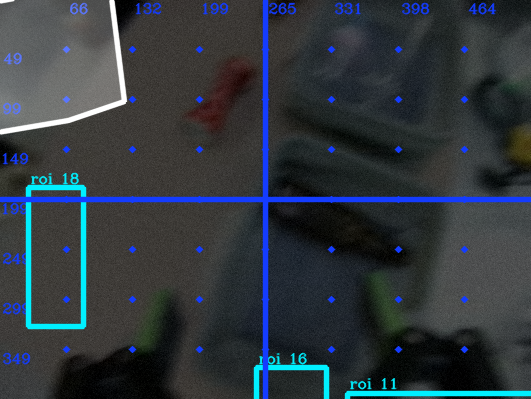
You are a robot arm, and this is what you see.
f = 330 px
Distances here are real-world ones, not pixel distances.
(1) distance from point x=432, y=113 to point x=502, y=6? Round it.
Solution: Close to 237 cm.
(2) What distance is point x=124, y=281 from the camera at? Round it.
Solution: 40 cm from the camera.
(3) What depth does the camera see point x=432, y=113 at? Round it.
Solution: 44 cm.
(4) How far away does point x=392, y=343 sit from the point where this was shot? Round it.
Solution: It's about 9 cm away.
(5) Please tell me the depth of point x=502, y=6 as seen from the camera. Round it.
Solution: Its depth is about 169 cm.
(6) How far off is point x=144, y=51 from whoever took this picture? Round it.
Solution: About 48 cm.
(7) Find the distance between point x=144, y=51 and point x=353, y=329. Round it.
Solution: Close to 52 cm.
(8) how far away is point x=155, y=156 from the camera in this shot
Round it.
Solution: Roughly 44 cm.
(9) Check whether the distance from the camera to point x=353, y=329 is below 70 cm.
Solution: Yes.
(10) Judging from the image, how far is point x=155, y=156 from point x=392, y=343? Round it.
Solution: About 41 cm, straight-line.
